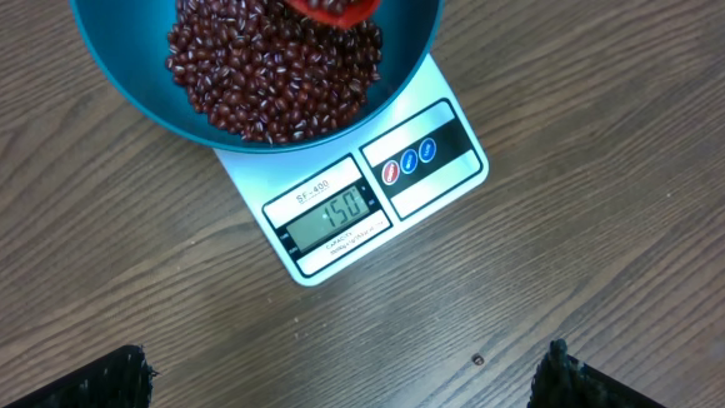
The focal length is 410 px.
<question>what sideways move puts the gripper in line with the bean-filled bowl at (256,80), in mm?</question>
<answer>Left 49 millimeters.</answer>
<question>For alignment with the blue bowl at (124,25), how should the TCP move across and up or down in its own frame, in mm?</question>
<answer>Left 114 millimeters, up 74 millimeters.</answer>
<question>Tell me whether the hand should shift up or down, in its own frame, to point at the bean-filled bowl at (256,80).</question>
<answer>Up.</answer>
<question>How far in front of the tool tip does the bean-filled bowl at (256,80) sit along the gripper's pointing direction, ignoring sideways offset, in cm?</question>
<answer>15.9 centimeters.</answer>
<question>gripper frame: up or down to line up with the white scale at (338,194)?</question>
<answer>Down.</answer>
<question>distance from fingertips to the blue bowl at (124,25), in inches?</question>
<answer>8.2 inches.</answer>
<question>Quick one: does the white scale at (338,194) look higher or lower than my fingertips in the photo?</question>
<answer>Higher.</answer>
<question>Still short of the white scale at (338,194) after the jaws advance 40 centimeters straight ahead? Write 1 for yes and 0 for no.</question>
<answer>0</answer>
